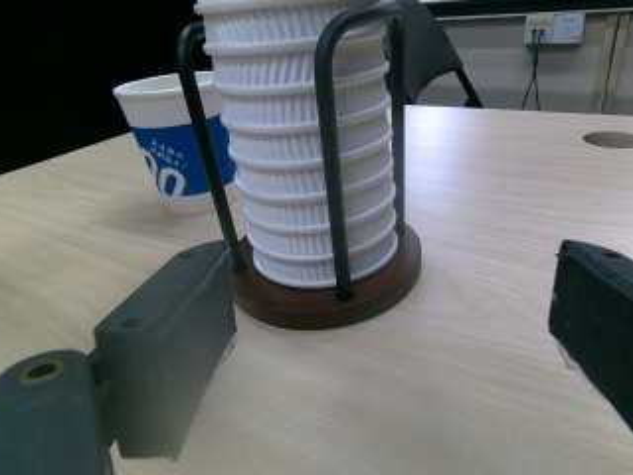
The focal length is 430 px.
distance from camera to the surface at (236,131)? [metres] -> Roughly 0.187 m from the viewpoint.
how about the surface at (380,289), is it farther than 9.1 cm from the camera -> Yep.
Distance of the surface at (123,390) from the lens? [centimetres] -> About 7.0 cm.
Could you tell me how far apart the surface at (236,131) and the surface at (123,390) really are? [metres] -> It's about 0.136 m.
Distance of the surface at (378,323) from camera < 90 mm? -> Nope.
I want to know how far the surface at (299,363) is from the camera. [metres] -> Its depth is about 0.183 m.
